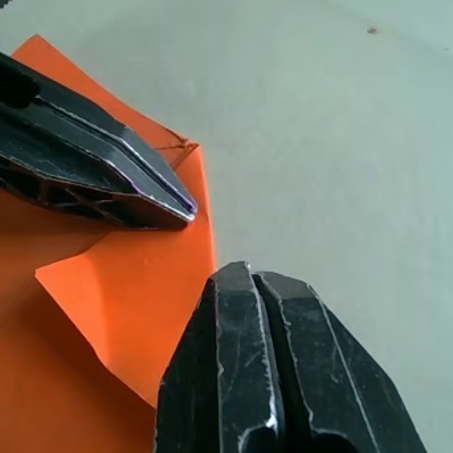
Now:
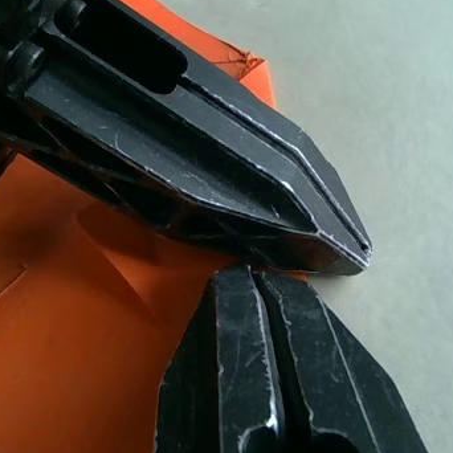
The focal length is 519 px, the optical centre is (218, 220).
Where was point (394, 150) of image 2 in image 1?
[306, 218]
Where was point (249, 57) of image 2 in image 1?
[187, 143]
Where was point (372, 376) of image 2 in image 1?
on the gripper
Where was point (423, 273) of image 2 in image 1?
hidden
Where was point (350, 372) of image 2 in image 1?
on the gripper
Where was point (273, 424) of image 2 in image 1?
on the gripper
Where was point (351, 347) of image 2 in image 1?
on the gripper
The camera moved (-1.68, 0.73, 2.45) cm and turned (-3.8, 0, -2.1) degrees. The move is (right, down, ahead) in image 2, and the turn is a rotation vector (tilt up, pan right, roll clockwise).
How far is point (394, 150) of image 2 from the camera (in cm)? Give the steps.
Same point in image 1: (306, 218)
Lens distortion: small
With the camera's turn undone = (306, 218) rotated by (3.8, 0, 2.1) degrees = (307, 187)
Disparity in x = 307 − 394 = -87 px
Pixels from centre = 307 − 218 = 89 px
Depth = (focal length × move right − pixels from centre × move ahead) / disparity = (519 × (-1.68) − 89 × 2.45) / (-87) = (-871.92 − 218.05) / (-87) = -1089.97 / (-87) = 12.5 cm
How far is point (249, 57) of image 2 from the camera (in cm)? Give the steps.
Same point in image 1: (187, 143)
Lens distortion: small
With the camera's turn undone = (187, 143) rotated by (3.8, 0, 2.1) degrees = (190, 106)
Disparity in x = 190 − 249 = -59 px
Pixels from centre = 190 − 218 = -28 px
Depth = (focal length × move right − pixels from centre × move ahead) / disparity = (519 × (-1.68) − (-28) × 2.45) / (-59) = (-871.92 − (-68.6)) / (-59) = -803.32 / (-59) = 13.6 cm
